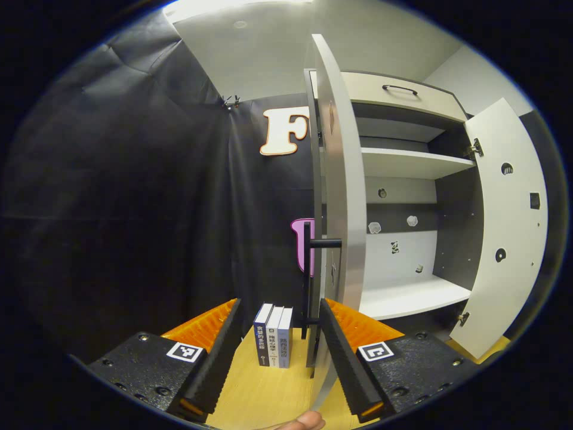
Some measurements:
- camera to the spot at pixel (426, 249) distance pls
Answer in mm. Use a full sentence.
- The z-distance from the camera to the spot at pixel (426, 249) is 606mm.
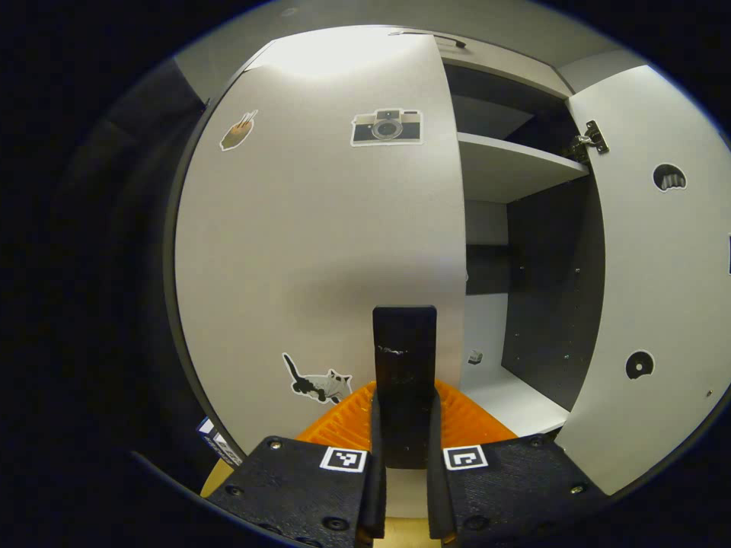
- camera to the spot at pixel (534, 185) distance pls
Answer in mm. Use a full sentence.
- The z-distance from the camera to the spot at pixel (534, 185) is 311mm.
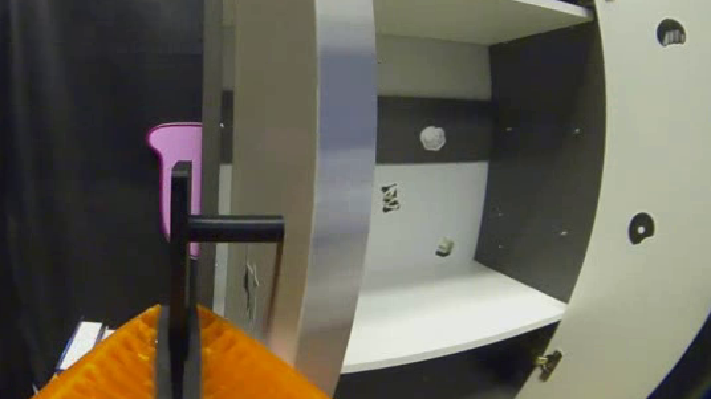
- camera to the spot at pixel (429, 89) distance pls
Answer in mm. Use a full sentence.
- The z-distance from the camera to the spot at pixel (429, 89) is 701mm.
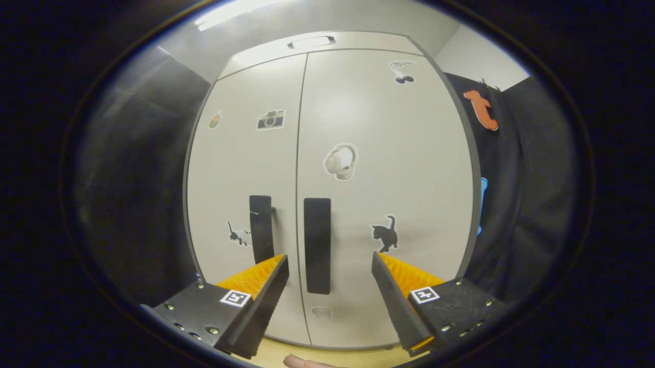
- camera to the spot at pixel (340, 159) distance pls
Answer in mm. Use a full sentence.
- The z-distance from the camera to the spot at pixel (340, 159) is 224mm.
